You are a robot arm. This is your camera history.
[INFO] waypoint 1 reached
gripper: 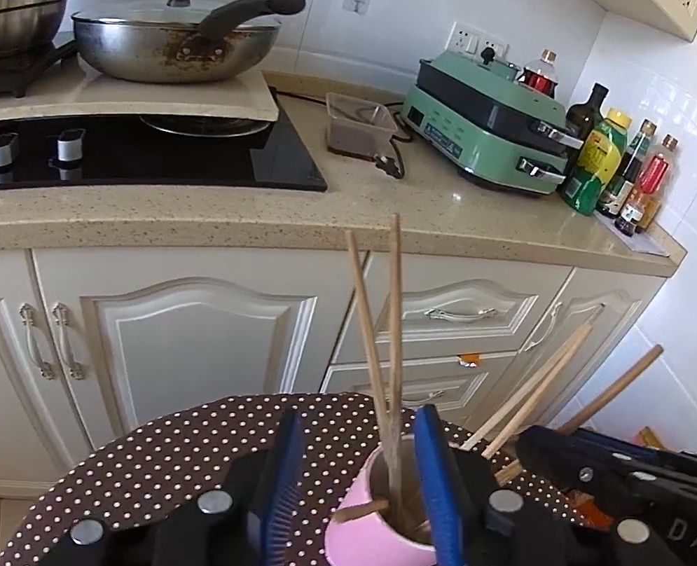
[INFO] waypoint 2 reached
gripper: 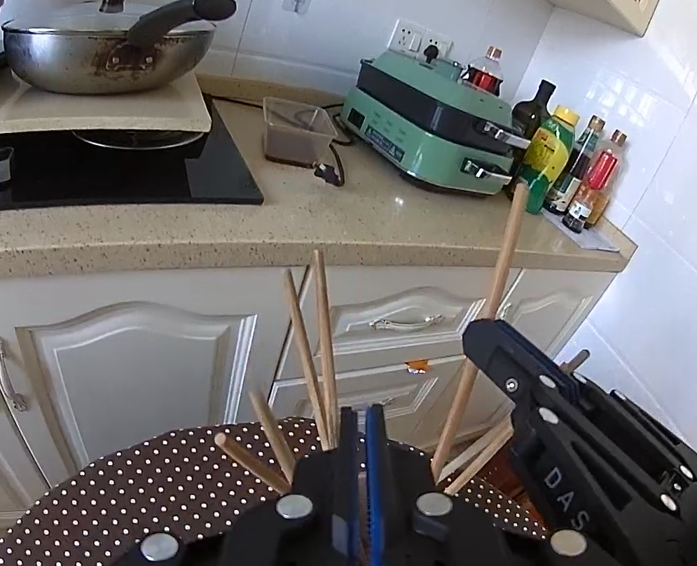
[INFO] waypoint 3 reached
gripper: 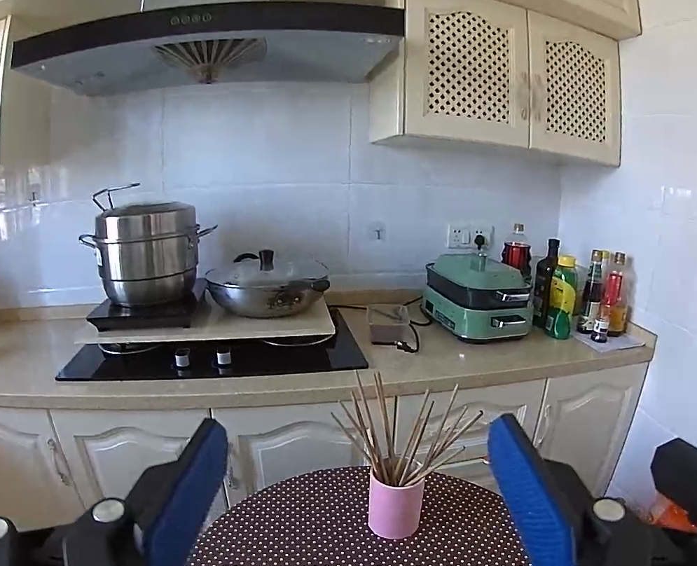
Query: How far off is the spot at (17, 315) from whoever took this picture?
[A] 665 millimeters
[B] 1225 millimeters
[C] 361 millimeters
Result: [B]
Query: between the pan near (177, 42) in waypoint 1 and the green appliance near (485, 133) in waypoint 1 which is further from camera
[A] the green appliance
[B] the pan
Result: [A]
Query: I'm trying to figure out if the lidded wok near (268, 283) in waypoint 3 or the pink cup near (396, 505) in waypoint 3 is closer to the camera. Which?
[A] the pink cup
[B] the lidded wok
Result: [A]
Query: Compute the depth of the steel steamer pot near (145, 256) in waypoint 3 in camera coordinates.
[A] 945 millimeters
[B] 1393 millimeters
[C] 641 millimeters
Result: [A]
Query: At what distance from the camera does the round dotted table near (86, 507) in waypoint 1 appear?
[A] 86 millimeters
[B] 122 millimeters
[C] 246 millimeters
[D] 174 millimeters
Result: [C]
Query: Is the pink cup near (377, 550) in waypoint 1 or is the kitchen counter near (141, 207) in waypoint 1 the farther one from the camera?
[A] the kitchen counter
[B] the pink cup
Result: [A]
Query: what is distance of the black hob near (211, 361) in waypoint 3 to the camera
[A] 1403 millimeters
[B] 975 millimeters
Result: [B]
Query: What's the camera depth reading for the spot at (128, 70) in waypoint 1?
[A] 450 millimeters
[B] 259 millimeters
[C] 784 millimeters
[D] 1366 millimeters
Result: [A]
